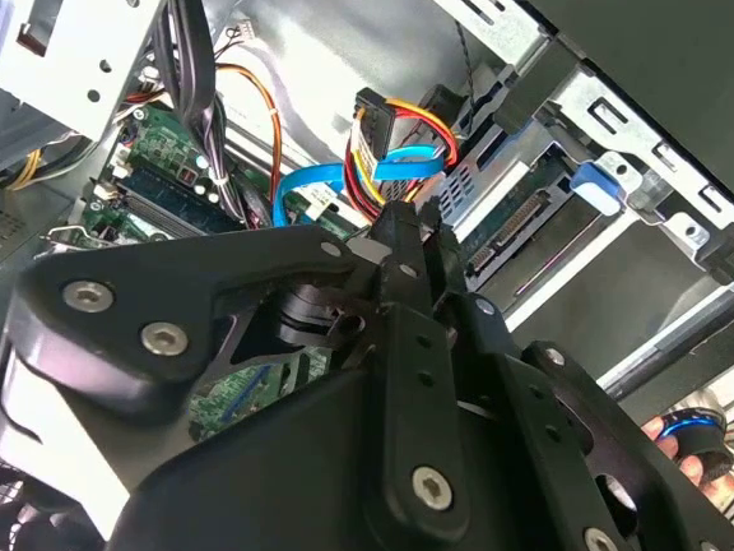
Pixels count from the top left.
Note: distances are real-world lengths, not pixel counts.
point-to-point distance pixel [426, 327]–pixel [217, 249]:
0.041 metres.
pixel [492, 486] compared to the motherboard at [167, 157], nearer:
Pixel [492, 486].
lens-to-pixel [71, 36] distance:
0.138 metres.
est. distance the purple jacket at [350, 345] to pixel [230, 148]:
Not found.
